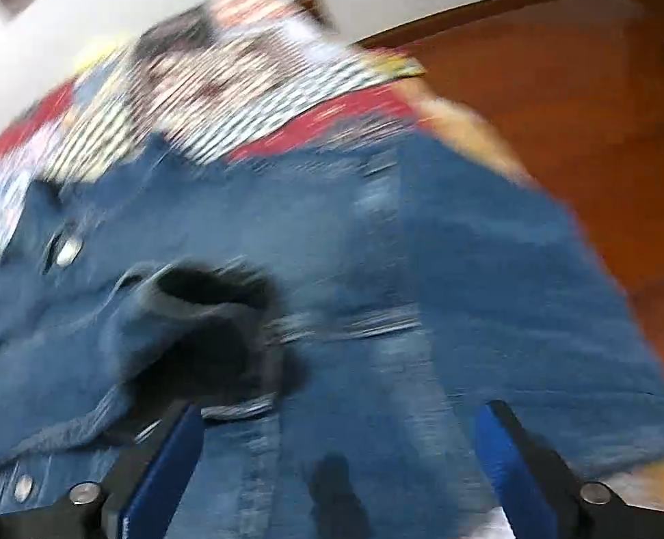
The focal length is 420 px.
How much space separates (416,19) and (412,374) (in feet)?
5.41

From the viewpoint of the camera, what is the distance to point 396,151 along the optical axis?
0.27 m

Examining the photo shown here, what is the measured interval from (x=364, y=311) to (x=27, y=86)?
1.66 metres

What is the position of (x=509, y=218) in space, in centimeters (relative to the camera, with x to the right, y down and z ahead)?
(10.3, -3.1, 23.0)

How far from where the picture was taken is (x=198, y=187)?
12.46 inches

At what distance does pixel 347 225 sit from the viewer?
0.23m

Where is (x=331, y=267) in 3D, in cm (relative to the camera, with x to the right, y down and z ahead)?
(0.0, -0.1, 21.5)

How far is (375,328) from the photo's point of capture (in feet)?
0.63

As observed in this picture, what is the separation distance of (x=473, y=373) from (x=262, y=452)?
0.325 ft

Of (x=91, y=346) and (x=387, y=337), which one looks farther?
(x=91, y=346)

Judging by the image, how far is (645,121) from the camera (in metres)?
0.87

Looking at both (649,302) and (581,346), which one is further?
(649,302)

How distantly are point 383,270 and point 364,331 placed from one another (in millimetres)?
32

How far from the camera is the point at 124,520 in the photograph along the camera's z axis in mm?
60

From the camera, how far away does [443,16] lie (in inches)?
55.27

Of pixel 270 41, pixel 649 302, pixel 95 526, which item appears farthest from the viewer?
pixel 649 302

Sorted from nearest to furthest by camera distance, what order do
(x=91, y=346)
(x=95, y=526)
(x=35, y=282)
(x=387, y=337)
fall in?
(x=95, y=526) → (x=387, y=337) → (x=91, y=346) → (x=35, y=282)

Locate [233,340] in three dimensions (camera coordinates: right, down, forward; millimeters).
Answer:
(-47, 33, 193)

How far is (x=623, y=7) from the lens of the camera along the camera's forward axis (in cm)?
122.8

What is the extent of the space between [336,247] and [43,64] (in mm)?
1570

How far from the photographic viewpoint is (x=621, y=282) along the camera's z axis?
2.258 ft

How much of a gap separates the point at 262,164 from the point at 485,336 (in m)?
0.21

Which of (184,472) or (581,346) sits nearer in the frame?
(184,472)
